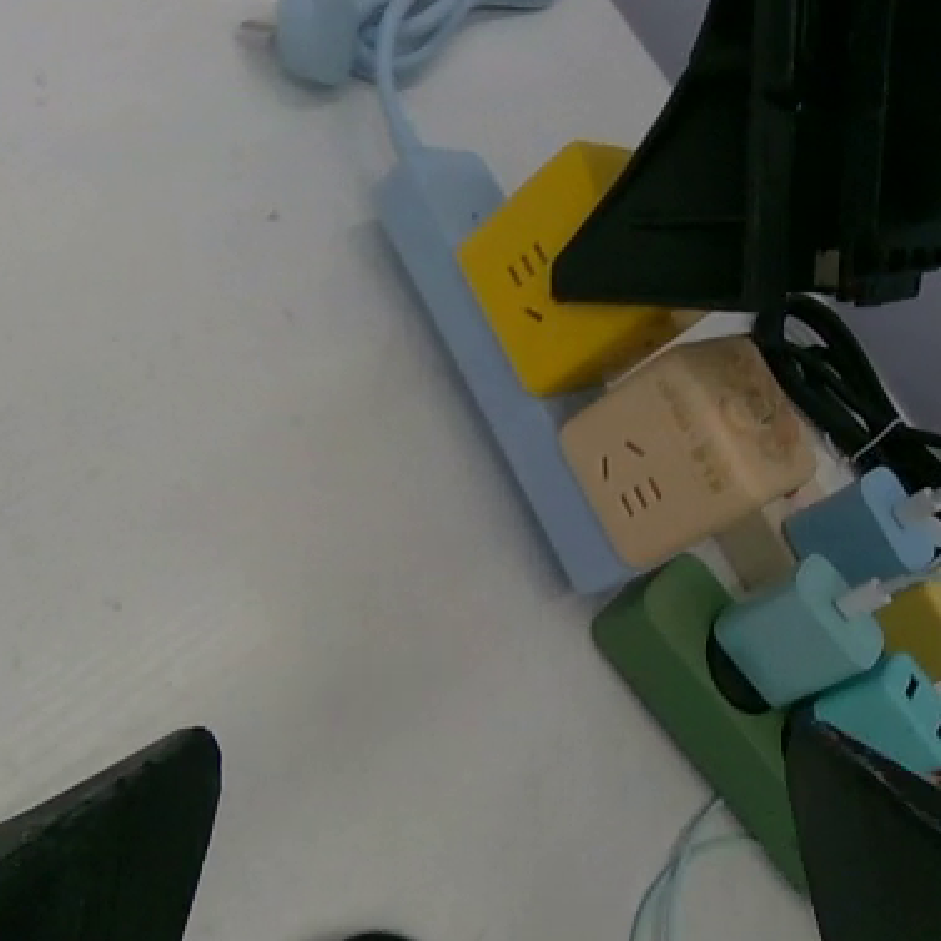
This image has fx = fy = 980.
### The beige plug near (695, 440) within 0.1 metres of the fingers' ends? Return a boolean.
false

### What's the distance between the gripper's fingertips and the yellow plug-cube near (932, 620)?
approx. 0.272 metres

